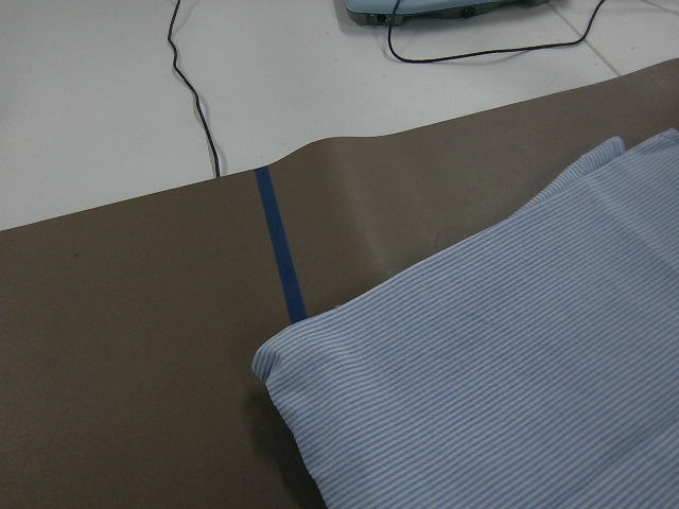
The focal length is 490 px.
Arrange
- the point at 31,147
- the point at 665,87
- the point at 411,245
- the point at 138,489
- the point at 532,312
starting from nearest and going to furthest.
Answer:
the point at 138,489 → the point at 532,312 → the point at 411,245 → the point at 665,87 → the point at 31,147

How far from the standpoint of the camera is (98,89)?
59.8cm

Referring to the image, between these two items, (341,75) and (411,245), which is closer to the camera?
(411,245)

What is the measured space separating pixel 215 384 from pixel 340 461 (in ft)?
0.280

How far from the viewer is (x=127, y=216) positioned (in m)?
0.346

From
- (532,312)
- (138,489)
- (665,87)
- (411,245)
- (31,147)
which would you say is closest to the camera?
(138,489)

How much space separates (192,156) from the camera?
1.716 feet

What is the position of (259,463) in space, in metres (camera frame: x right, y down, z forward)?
(-0.041, 0.104, 0.248)

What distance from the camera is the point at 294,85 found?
0.579 metres

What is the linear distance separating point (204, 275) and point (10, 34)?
2.024ft

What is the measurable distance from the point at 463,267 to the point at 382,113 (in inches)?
11.94

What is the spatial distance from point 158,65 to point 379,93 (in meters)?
0.284

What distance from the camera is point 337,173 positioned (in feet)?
1.150

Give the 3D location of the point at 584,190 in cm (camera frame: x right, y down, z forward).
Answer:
(16.1, -4.4, 32.5)

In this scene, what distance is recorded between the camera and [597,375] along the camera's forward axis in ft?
0.844

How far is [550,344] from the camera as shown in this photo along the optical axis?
10.61 inches

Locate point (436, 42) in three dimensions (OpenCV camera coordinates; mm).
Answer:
(118, -262, 603)

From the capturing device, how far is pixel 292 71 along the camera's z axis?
0.593m

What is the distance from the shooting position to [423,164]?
35.2 cm

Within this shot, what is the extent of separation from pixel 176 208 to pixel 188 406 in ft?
0.471

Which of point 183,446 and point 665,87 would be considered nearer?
point 183,446

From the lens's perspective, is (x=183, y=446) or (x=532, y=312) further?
(x=532, y=312)

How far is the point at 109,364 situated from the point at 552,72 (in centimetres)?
53.6
